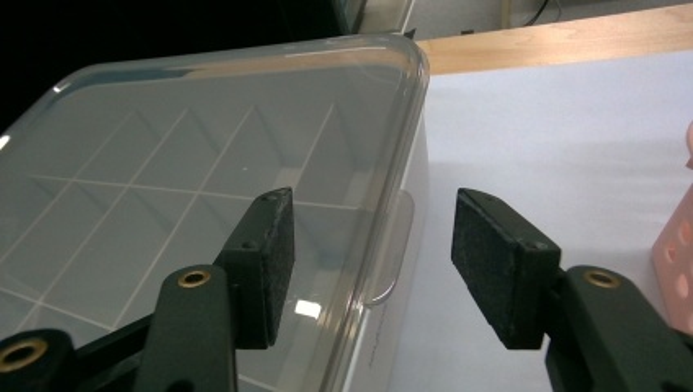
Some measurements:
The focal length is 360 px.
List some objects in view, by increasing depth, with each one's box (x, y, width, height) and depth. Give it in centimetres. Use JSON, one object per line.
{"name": "pink plastic basket", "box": [652, 122, 41, 211], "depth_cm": 14.6}
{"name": "clear plastic compartment box", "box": [0, 34, 428, 358], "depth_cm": 23.9}

